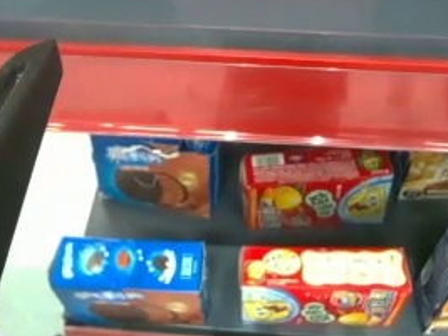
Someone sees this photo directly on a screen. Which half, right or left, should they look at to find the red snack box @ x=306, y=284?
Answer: right
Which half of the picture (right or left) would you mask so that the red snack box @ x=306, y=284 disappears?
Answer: right
